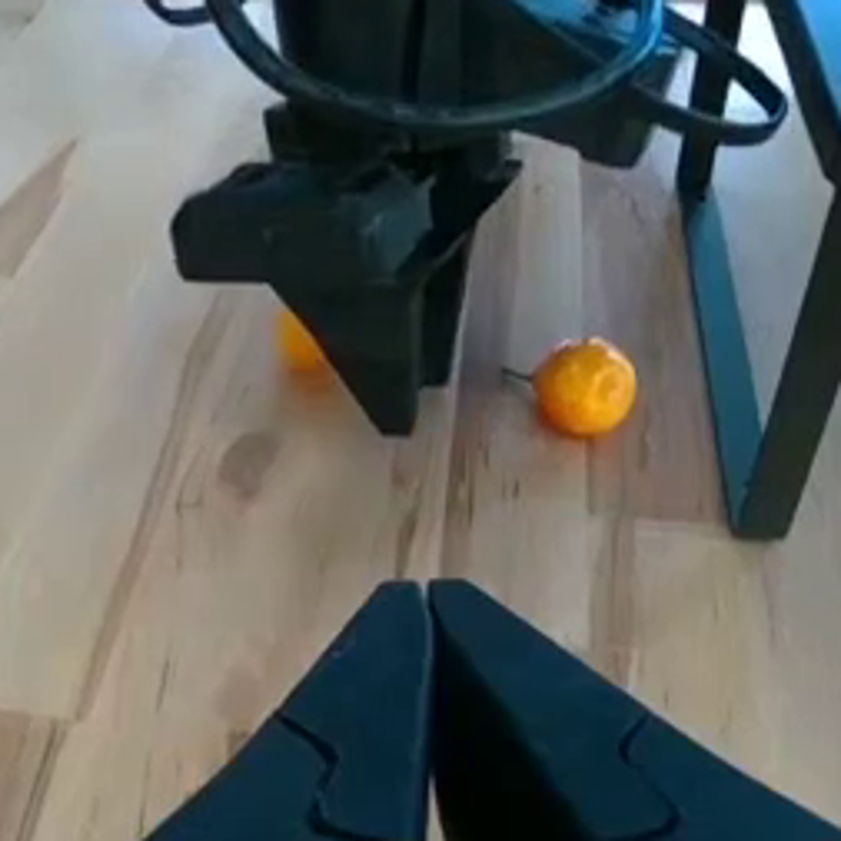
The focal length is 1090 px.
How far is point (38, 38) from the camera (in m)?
0.601
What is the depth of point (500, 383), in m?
0.378
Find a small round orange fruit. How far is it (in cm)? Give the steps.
Location: (586, 383)
Edge pixels: (533, 388), (636, 388)
Size in the image = 636 - 533 = 103 px
Actual size ≈ 3.3 cm
Depth = focal length · actual size / size in the image = 1090 · 3.3 / 103 = 34.9 cm
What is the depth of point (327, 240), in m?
0.244
